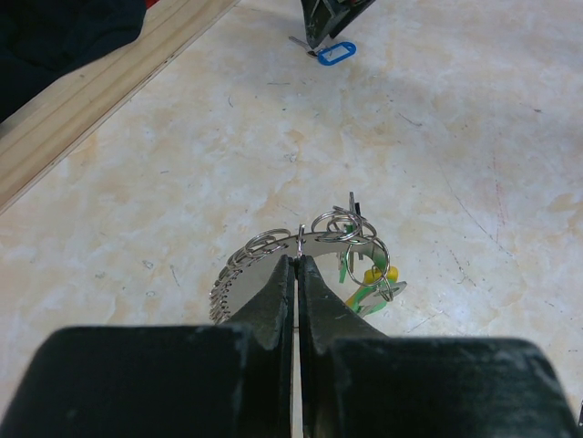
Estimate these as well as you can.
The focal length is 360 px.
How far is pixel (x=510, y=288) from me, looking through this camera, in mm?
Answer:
261 millimeters
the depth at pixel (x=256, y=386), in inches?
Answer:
1.8 inches
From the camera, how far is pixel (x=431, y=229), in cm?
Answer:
28.8 centimeters
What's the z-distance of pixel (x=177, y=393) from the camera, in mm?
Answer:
31 millimeters
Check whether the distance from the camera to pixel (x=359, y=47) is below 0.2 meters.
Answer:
no
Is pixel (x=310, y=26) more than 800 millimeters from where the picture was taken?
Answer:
no
